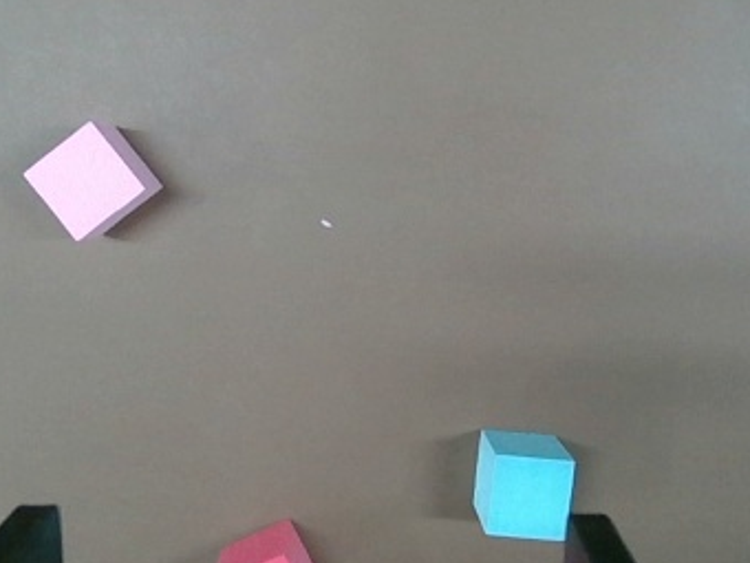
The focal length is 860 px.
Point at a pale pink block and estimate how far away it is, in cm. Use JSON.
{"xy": [93, 179], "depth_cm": 58.7}
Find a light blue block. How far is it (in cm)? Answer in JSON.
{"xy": [526, 471], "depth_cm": 61.5}
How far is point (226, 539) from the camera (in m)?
0.68
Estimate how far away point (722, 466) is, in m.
0.68
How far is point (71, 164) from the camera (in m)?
0.59
